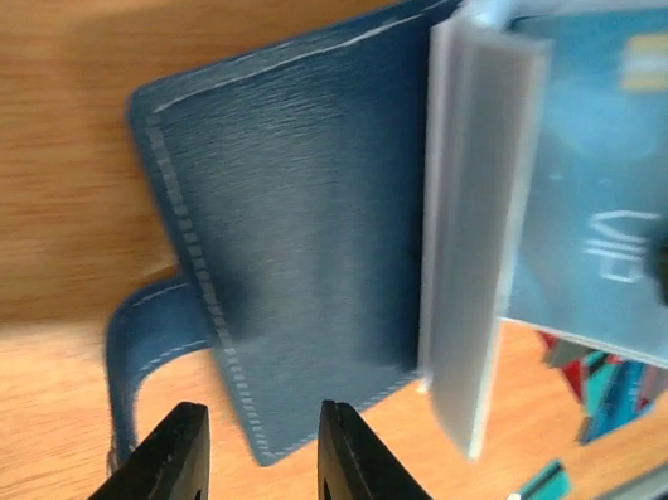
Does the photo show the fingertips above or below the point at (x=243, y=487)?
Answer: In the photo, the fingertips are above the point at (x=243, y=487).
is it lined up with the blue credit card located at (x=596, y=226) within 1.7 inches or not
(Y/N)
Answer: N
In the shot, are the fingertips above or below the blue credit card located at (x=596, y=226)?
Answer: In the shot, the fingertips are below the blue credit card located at (x=596, y=226).
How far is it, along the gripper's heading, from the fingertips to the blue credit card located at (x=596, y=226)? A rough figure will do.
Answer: In the gripper's forward direction, the gap from the tips to the blue credit card located at (x=596, y=226) measures 3 centimetres.
